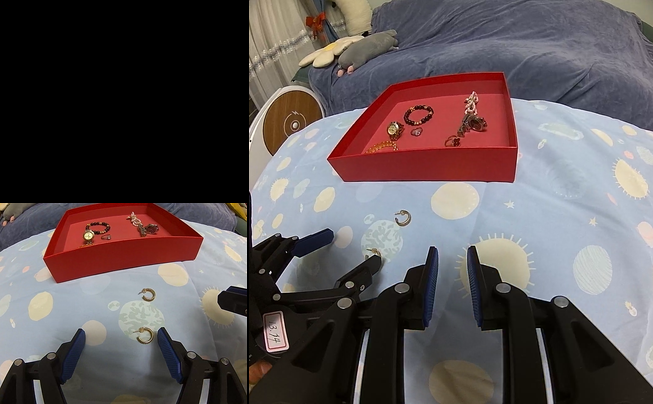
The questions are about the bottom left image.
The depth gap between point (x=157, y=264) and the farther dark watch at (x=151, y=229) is 0.043 m.
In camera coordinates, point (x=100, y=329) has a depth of 0.132 m.
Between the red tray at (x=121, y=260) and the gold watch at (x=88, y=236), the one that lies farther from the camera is the gold watch.
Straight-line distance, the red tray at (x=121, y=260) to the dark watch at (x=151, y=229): 0.134 m.
